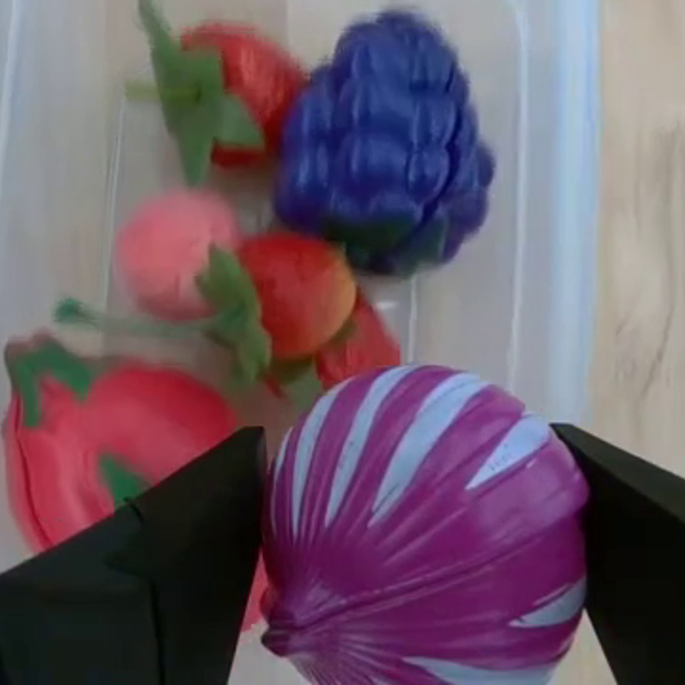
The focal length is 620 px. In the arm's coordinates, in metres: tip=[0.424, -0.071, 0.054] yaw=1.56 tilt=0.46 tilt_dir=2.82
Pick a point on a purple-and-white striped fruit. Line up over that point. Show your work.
Purple-and-white striped fruit: pixel (429, 491)
Spot straight below the gripper: (405, 452)
Offset right in the image ≈ -0.004 m
Offset up in the image ≈ -0.002 m
Image right, in the arm's axes = (cos(yaw), sin(yaw)) = (cos(1.56), sin(1.56)) = (0.011, 1.000)
Image up, in the arm's axes = (-sin(yaw), cos(yaw)) = (-1.000, 0.011)
Move = offset right × image right + offset up × image up = -0.004 × (0.011, 1.000) + (-0.002) × (-1.000, 0.011) = (0.002, -0.004) m
New position = tip + move = (0.424, -0.071) + (0.002, -0.004) = (0.426, -0.075) m
Length of the move = √(0.002² + (-0.004)²) = 0.004 m
Already lined up (within 0.02 m)? 0.004 < 0.02, so yes
